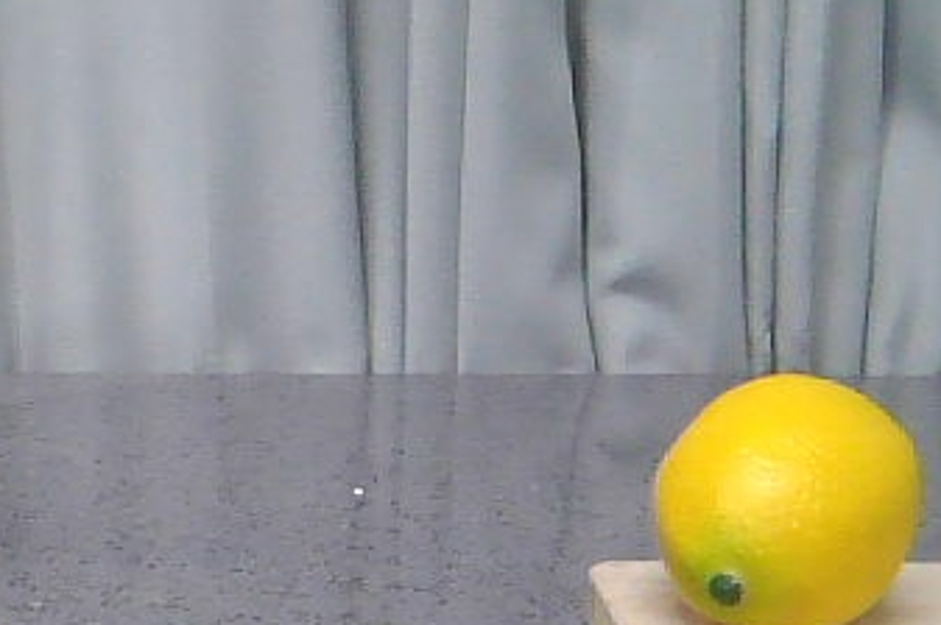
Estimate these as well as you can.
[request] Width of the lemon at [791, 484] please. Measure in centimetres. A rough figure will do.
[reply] ~6 centimeters
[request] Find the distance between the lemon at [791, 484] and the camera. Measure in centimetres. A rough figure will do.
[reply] ~34 centimeters
